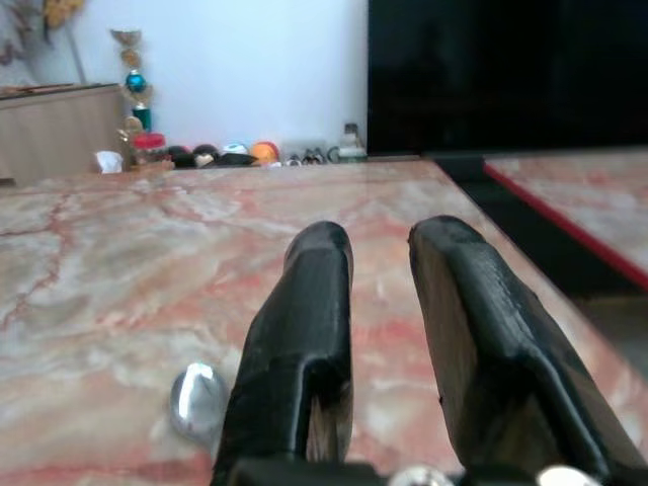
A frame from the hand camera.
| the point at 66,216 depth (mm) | 678 |
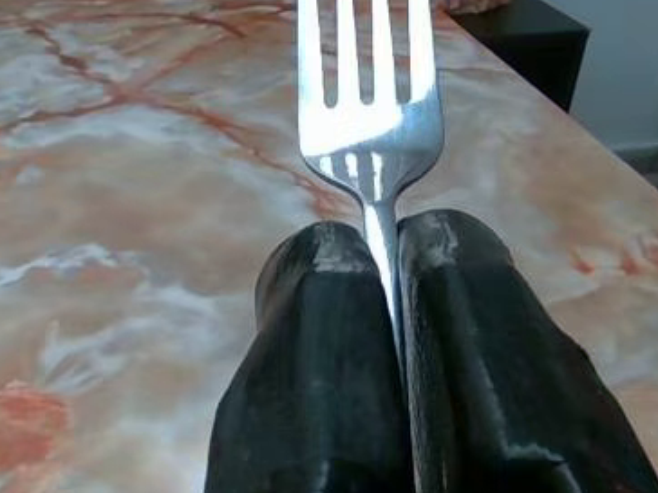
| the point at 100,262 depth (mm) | 349 |
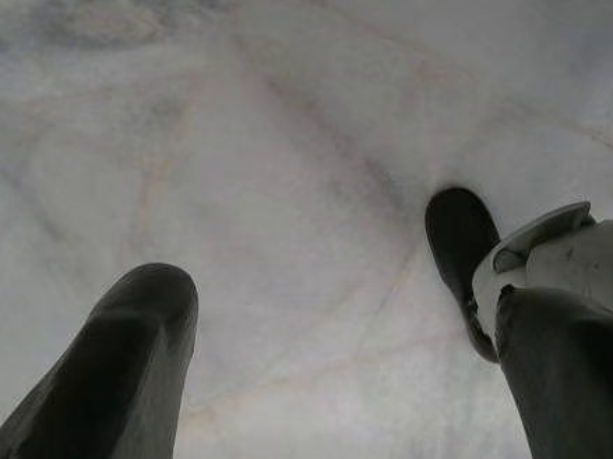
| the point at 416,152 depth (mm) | 623 |
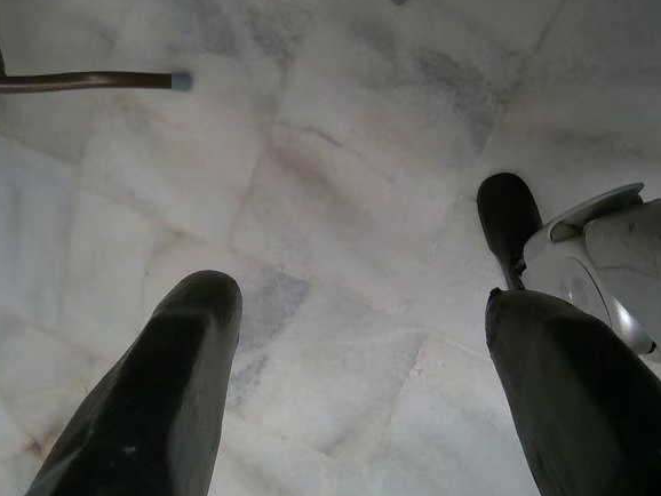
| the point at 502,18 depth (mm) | 586 |
